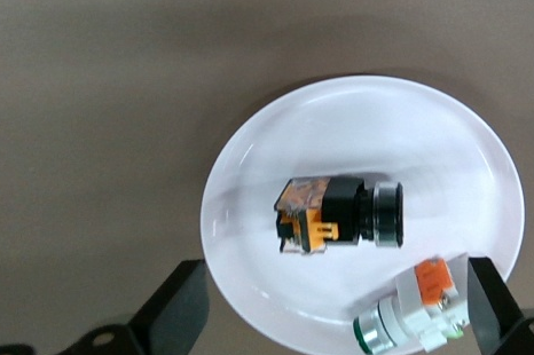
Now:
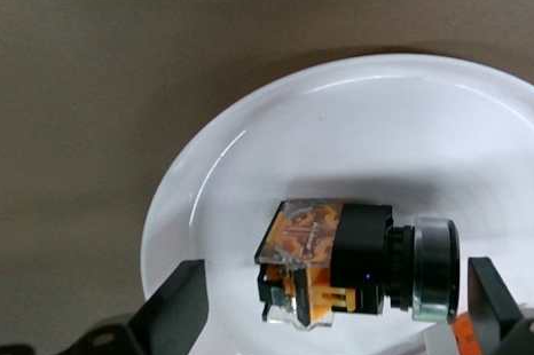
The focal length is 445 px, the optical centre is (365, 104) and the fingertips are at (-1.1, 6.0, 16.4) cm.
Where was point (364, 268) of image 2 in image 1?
[342, 210]
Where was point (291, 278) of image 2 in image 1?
[297, 220]
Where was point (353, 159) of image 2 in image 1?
[336, 147]
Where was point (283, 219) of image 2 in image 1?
[291, 188]
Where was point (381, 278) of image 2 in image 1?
[353, 216]
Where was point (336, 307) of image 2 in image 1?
[326, 238]
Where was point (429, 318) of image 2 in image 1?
[386, 245]
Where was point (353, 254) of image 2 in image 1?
[335, 201]
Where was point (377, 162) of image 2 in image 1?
[352, 148]
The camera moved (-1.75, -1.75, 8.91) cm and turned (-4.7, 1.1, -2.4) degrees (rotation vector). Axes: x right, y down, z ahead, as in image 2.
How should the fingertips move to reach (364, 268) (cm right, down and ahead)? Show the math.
In image 1: (342, 210)
Lens distortion: small
Corrected for the turn = (342, 210) rotated by (4.7, -1.1, 2.4) degrees = (330, 171)
Parallax in y = 171 − 268 = -97 px
Pixels from centre = 171 − 104 = 67 px
Depth = (focal length × move down − pixels from centre × move ahead) / parallax = (445 × (-1.75) − 67 × 8.91) / (-97) = (-778.75 − 596.97) / (-97) = -1375.72 / (-97) = 14.2 cm
Right of the camera = (x − centre x) × depth / focal length = (364 − 365) × 14.2 / 445 = 0.0 cm
Down from the camera = (y − centre y) × depth / focal length = (268 − 104) × 14.2 / 445 = 5.2 cm
From the fingertips = (right, down, depth) − fingertips = (0.0, 5.2, 14.2) − (-1.1, 6.0, 16.4) = (1.1, -0.8, -2.2) cm
Between the fingers? yes
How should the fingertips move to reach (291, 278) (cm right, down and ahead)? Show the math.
In image 1: (297, 220)
Lens distortion: small
Corrected for the turn = (297, 220) rotated by (4.7, -1.1, 2.4) degrees = (286, 179)
Parallax in y = 179 − 278 = -99 px
Pixels from centre = 179 − 104 = 75 px
Depth = (focal length × move down − pixels from centre × move ahead) / parallax = (445 × (-1.75) − 75 × 8.91) / (-99) = (-778.75 − 668.25) / (-99) = -1447 / (-99) = 14.6 cm
Right of the camera = (x − centre x) × depth / focal length = (291 − 365) × 14.6 / 445 = -2.4 cm
Down from the camera = (y − centre y) × depth / focal length = (278 − 104) × 14.6 / 445 = 5.7 cm
From the fingertips = (right, down, depth) − fingertips = (-2.4, 5.7, 14.6) − (-1.1, 6.0, 16.4) = (-1.3, -0.3, -1.8) cm
Between the fingers? yes
